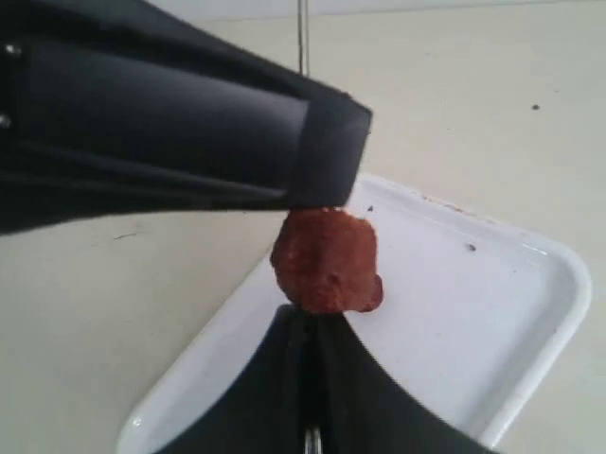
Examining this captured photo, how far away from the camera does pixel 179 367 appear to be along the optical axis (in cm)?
32.1

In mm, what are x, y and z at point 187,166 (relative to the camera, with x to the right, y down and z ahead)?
(-18, -7, 74)

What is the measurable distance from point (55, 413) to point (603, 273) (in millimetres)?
393

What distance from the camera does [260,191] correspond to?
0.08m

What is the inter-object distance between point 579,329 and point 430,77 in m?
0.24

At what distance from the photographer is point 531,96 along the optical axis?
317mm

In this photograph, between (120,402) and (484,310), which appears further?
(120,402)

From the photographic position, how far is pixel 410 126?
1.188 ft

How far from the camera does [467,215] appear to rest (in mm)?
278

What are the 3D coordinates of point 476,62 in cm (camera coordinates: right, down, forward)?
(13.7, -11.4, 36.8)

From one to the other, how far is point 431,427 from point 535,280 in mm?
201

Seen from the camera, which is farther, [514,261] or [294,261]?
[514,261]

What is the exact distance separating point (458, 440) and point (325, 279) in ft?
0.15

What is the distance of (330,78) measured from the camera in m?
0.47

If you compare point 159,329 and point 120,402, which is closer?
point 120,402

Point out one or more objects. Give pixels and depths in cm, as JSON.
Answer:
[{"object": "tray", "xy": [454, 312], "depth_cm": 25.0}]

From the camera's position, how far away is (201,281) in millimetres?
380

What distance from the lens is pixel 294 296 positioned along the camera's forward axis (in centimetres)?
10.7
